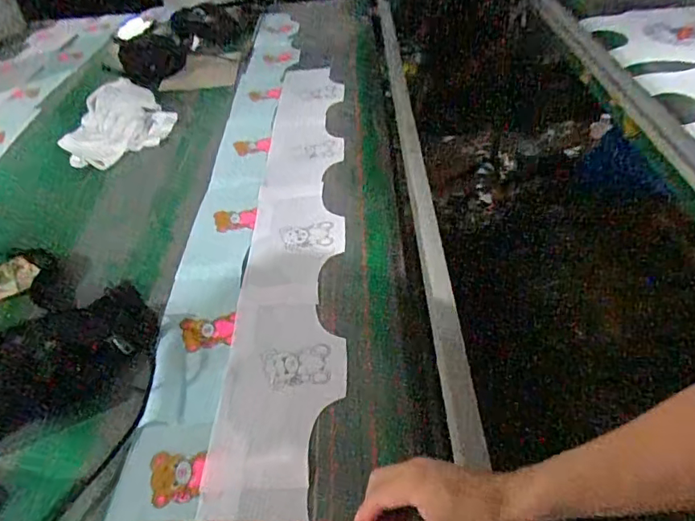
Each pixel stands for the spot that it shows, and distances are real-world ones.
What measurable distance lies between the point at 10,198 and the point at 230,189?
403 millimetres

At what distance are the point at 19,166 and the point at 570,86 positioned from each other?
1262mm

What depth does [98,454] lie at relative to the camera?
582 millimetres

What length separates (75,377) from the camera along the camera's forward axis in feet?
2.12

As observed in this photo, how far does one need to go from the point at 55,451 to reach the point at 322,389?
30.4 centimetres

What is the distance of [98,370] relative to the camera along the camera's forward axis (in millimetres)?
652

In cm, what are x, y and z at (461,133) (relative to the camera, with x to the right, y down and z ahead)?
(45.8, -51.3, 210.6)

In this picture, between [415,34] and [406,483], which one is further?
[415,34]

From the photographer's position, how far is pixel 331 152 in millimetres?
1020

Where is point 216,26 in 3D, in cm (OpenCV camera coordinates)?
(-36.8, -65.9, 147.5)

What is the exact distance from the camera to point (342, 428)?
60.4 centimetres

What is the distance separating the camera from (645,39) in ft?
4.10

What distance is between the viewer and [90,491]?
55.5 centimetres

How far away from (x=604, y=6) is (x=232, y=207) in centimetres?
140.1

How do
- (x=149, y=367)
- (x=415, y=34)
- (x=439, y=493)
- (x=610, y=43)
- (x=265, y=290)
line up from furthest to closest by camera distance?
(x=415, y=34) → (x=610, y=43) → (x=265, y=290) → (x=149, y=367) → (x=439, y=493)

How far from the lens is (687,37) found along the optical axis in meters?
1.28

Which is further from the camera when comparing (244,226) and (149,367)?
(244,226)

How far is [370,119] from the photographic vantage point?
1044mm

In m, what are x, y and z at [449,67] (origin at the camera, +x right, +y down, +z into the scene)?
(0.388, -0.738, 1.998)

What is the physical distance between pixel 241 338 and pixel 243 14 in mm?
1239

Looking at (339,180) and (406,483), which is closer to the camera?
(406,483)

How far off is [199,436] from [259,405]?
7.4 cm

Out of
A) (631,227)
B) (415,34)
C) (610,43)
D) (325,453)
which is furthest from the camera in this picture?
(415,34)
